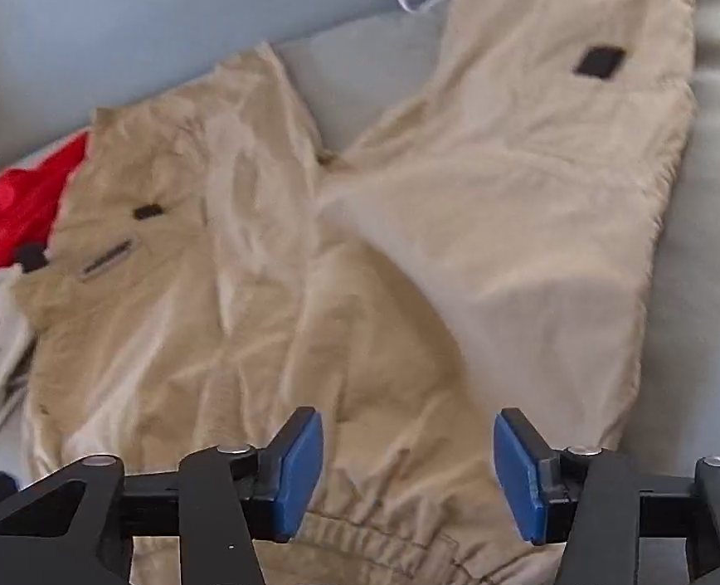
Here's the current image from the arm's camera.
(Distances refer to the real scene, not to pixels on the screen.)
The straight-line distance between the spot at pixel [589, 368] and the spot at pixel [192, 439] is 228mm.
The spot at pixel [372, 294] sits 359mm from the camera.
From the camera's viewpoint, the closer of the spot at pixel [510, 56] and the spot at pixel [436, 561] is the spot at pixel [436, 561].
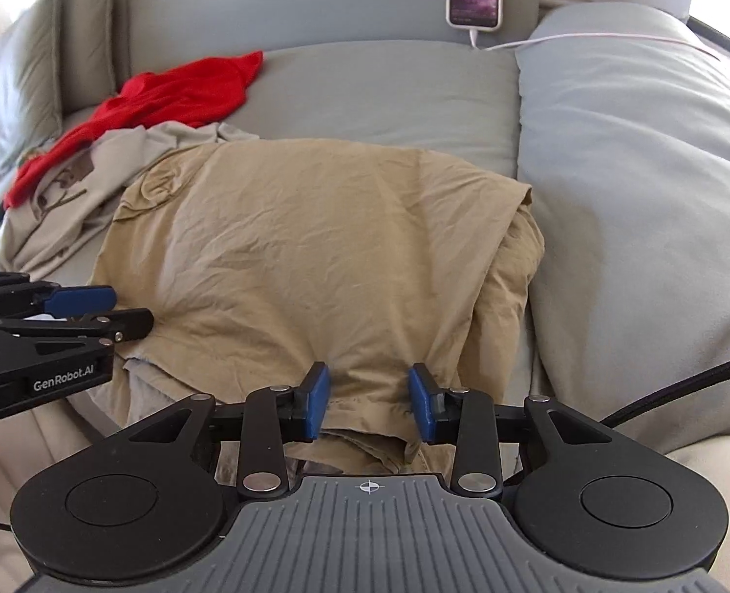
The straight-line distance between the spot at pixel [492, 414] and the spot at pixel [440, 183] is 155mm.
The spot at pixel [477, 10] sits 413mm from the camera.
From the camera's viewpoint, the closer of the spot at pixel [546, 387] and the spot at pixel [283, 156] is the spot at pixel [546, 387].
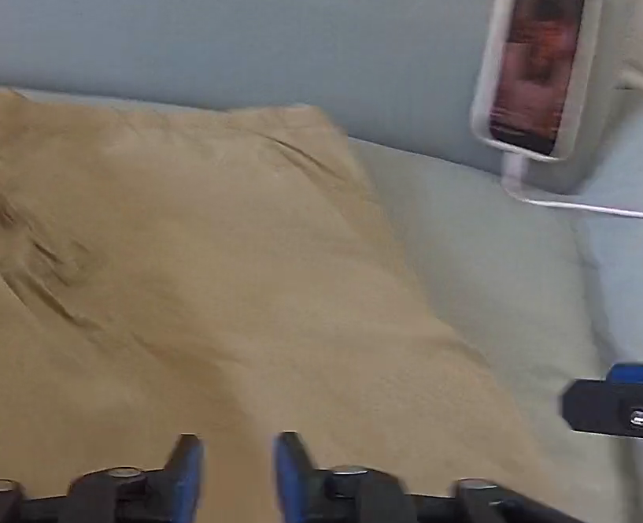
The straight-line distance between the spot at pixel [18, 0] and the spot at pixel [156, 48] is 145mm.
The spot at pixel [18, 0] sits 445mm from the camera.
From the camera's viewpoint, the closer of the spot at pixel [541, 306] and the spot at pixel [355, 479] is the spot at pixel [355, 479].
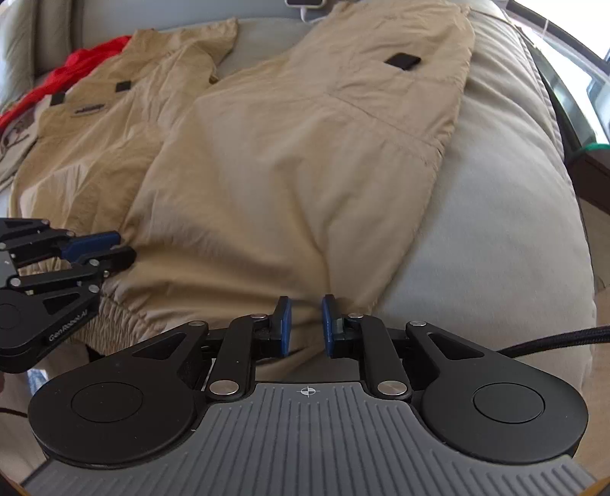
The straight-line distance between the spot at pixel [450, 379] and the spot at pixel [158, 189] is 222mm.
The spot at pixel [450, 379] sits 59mm from the camera.
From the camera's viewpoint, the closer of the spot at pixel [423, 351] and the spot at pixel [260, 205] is the spot at pixel [423, 351].
